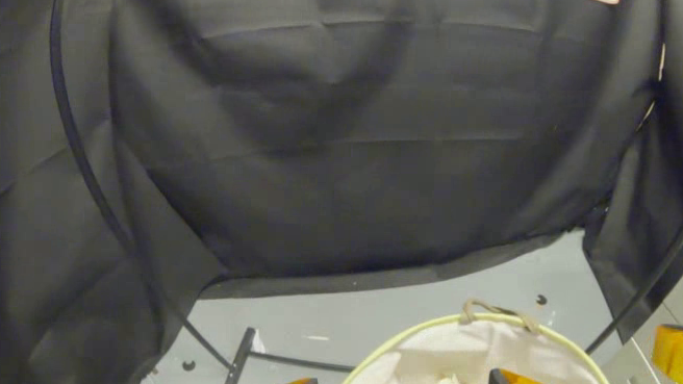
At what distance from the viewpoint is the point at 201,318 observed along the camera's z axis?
1014 mm

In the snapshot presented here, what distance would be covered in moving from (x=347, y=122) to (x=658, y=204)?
40.97 inches

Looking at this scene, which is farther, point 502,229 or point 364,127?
point 502,229

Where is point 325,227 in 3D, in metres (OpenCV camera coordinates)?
(-0.050, 0.120, 0.999)

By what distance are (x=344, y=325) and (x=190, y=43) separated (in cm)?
101.0

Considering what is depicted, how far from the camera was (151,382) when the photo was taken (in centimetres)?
82.0

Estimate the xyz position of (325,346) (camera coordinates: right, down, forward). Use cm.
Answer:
(-6.4, 51.6, 89.9)

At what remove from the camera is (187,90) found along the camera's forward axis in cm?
77.7

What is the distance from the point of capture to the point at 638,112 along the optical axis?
2.398ft

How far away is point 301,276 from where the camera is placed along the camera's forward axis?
1115 millimetres

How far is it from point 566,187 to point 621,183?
0.24 m

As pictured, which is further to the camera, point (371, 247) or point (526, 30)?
point (371, 247)

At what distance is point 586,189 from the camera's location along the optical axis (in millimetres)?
918

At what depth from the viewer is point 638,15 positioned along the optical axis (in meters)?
0.54

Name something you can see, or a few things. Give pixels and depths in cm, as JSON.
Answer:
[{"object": "grey floor", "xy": [401, 314], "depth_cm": 94.1}]

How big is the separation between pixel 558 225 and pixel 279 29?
1.15 metres

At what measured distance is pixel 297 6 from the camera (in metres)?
0.69

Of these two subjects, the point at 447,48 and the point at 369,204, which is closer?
the point at 447,48
